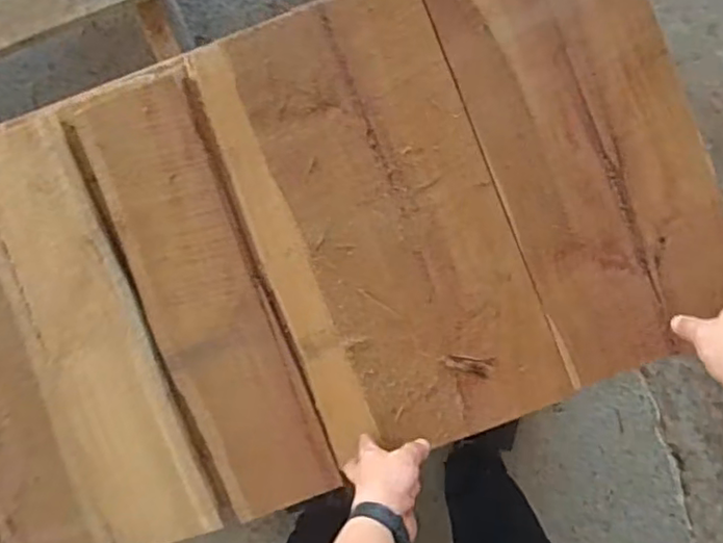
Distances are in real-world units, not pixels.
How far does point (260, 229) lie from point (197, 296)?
0.106m

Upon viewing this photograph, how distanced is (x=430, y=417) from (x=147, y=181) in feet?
1.347

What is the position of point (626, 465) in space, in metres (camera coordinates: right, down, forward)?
(0.496, 0.357, 1.172)

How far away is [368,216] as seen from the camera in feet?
2.303

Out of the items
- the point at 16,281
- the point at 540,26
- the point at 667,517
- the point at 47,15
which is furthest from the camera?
the point at 667,517

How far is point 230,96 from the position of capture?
711 millimetres

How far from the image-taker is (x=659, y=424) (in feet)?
3.793

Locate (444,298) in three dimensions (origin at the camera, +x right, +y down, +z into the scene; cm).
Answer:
(9.5, 2.7, 71.0)

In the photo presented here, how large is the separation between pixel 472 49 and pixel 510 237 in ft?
0.685

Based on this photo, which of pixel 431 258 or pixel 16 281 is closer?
pixel 431 258

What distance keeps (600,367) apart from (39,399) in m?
0.652

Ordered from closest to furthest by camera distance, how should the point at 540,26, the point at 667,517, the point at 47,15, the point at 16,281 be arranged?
the point at 540,26 → the point at 16,281 → the point at 47,15 → the point at 667,517

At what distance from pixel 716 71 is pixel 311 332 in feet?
2.877

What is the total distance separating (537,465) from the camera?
1.175 meters

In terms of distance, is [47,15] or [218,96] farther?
[47,15]

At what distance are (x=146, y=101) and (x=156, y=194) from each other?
0.342 ft

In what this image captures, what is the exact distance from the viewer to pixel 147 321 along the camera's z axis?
2.517 ft

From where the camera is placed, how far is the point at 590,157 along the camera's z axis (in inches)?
26.17

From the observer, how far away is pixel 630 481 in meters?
1.177

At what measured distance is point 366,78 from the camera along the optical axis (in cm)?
68.4

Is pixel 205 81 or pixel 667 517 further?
pixel 667 517

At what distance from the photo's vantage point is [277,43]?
0.696 m

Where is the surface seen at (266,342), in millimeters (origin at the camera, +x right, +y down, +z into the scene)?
(-102, 77, 752)
